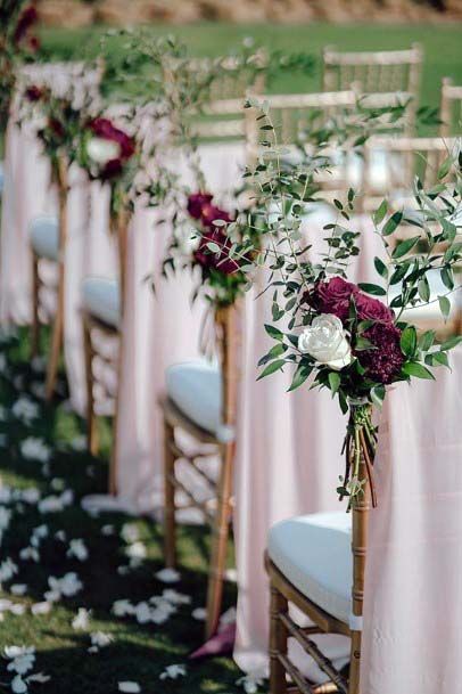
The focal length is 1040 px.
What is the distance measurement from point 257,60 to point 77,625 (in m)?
1.66

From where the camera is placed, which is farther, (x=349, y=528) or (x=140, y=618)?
(x=140, y=618)

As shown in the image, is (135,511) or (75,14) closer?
(135,511)

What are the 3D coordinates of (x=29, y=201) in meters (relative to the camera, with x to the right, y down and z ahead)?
(-1.00, -0.72, 5.15)

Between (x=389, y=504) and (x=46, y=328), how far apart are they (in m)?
3.70

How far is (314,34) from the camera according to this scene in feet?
49.9

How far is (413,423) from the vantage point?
184 cm

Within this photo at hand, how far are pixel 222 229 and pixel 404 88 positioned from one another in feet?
15.4

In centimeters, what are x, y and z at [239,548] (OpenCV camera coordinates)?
(2, 51, 264)

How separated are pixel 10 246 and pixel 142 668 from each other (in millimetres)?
3107

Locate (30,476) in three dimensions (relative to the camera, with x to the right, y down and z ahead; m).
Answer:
(-0.72, 0.47, 3.74)

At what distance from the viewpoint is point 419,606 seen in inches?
75.2

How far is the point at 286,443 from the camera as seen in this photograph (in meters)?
2.60

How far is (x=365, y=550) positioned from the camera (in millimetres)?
1883

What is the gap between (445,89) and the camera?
448cm

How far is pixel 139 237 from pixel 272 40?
434 inches

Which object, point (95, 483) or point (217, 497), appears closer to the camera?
point (217, 497)

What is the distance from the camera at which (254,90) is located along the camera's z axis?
4.30 metres

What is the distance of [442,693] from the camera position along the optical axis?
77.0 inches

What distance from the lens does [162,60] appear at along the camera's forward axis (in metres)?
2.71

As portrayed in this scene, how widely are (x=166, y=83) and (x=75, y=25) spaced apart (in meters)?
13.4

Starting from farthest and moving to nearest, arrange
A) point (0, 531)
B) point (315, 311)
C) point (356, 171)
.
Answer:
1. point (356, 171)
2. point (0, 531)
3. point (315, 311)

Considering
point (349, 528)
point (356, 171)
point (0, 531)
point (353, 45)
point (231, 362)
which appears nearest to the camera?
point (349, 528)
